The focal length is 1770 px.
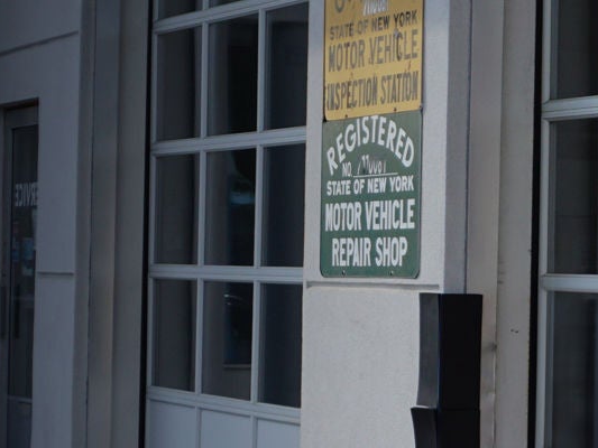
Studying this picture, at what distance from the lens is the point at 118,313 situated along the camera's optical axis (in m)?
6.74

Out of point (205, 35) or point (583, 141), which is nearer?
point (583, 141)

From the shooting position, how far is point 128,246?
22.1 ft

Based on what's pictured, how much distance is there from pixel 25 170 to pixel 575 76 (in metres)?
4.04

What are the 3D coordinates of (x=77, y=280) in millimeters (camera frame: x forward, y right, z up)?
(6731, -799, -208)

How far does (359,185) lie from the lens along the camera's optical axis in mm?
4736

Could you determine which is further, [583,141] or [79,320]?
[79,320]

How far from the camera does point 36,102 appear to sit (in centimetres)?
754

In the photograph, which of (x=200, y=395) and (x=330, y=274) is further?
(x=200, y=395)

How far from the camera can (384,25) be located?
15.2 feet

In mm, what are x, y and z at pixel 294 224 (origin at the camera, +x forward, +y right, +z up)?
(5746, -12, -2)

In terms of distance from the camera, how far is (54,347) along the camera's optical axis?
7008 millimetres

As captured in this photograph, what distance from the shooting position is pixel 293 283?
5683 mm

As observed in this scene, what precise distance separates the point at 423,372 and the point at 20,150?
4.04m

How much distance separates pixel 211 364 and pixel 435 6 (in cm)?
227

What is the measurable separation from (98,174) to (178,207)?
14.6 inches

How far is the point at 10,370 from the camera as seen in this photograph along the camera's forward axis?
8055 millimetres

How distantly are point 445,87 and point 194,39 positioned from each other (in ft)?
7.47

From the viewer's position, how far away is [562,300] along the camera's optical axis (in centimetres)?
430

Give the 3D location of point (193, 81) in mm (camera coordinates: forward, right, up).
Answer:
(6446, -368, 509)

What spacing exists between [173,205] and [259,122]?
0.77 metres
